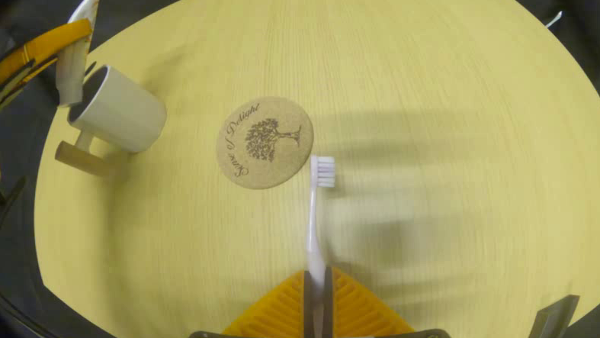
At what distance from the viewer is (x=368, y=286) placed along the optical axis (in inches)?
6.55

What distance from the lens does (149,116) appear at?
0.795 ft

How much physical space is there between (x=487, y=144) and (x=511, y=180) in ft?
0.145

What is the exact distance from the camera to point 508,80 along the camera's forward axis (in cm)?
17.9

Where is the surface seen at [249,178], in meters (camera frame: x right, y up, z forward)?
(-0.045, -0.010, 0.214)

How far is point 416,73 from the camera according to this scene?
0.689ft

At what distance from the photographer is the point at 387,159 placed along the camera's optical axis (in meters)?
0.193

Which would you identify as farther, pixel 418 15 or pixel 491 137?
pixel 418 15

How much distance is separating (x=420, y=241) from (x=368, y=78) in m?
0.177

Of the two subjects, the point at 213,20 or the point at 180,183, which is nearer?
the point at 180,183

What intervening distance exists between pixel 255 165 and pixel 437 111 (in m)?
0.178

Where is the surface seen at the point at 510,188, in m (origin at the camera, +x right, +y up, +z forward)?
(0.184, -0.018, 0.155)

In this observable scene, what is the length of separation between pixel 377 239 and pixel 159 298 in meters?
0.243

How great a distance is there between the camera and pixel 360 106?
0.700 ft

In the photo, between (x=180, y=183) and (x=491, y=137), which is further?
(x=180, y=183)

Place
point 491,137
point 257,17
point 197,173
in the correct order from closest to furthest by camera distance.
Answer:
point 491,137 → point 197,173 → point 257,17

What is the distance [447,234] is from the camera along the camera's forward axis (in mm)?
163

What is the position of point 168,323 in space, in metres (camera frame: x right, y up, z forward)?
(-0.152, -0.192, 0.191)

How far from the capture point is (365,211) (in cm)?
18.5

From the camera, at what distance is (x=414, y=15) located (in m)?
0.236

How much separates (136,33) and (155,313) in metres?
0.669

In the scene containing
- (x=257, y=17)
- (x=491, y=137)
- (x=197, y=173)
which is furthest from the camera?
(x=257, y=17)

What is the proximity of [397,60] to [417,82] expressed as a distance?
38 millimetres
